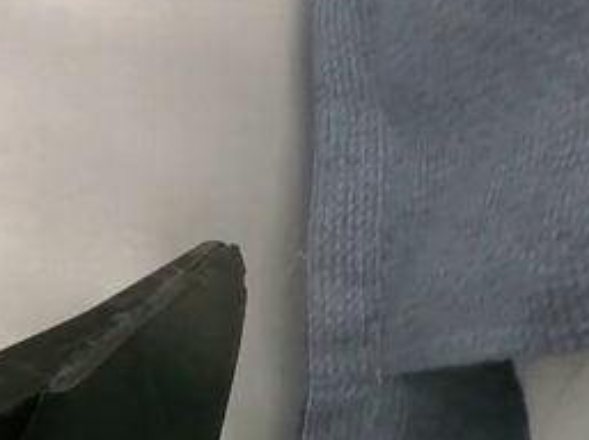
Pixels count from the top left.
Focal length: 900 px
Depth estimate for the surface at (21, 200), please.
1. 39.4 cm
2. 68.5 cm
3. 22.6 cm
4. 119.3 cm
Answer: 3
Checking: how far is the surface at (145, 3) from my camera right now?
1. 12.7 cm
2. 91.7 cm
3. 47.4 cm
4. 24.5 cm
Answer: 4
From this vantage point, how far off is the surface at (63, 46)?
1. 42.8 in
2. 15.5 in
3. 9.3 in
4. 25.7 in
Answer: 3
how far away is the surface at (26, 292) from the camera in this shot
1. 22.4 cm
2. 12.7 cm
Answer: 1
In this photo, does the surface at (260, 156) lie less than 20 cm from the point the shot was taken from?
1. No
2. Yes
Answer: 1
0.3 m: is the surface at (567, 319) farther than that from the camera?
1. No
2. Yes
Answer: 1
